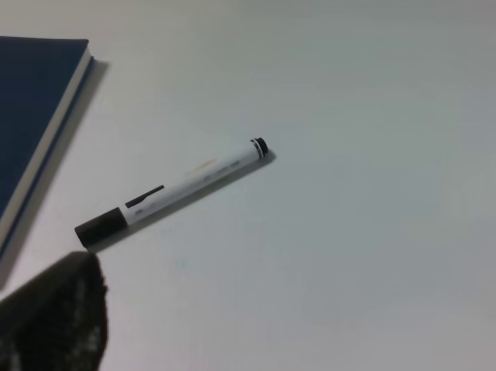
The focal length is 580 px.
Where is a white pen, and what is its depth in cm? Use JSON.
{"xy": [118, 219], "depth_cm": 40.0}
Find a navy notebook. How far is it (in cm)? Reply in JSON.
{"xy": [42, 70], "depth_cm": 47.5}
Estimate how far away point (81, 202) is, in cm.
41.9
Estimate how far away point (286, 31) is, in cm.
54.1
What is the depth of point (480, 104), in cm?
48.1
